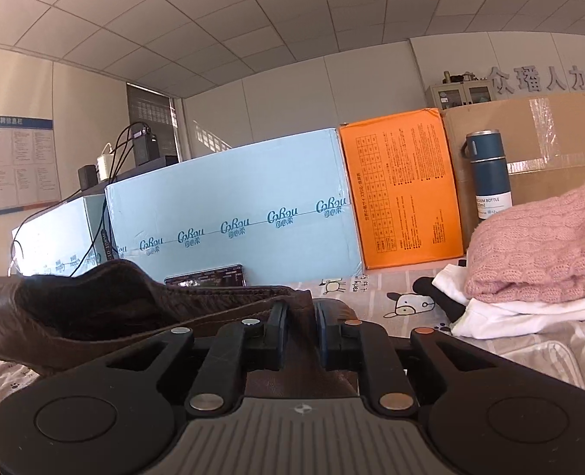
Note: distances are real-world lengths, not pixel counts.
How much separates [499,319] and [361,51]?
4356 mm

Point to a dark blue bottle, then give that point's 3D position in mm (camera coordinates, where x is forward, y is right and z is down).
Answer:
(489, 171), at (438, 313, -103)

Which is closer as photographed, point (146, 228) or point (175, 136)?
point (146, 228)

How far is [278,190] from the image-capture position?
1.826 feet

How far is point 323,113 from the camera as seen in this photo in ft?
13.108

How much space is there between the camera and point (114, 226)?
57.8 cm

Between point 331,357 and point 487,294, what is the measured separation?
0.270m

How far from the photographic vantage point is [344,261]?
1.872 ft

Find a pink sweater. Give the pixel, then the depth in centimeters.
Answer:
(553, 245), 24.5 centimeters

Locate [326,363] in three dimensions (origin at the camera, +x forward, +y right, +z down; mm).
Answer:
(86, 10, 36)

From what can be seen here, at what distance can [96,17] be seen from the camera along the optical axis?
175.3cm

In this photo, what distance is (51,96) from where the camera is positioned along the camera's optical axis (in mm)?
2085

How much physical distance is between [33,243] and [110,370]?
0.927 meters

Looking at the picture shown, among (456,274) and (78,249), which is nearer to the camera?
(456,274)

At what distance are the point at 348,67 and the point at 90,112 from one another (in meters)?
3.180

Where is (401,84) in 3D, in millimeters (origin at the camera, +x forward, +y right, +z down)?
(3684, 1403, -1986)

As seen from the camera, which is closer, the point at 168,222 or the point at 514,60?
the point at 168,222

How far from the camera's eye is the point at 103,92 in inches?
109.47

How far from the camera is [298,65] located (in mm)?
3938
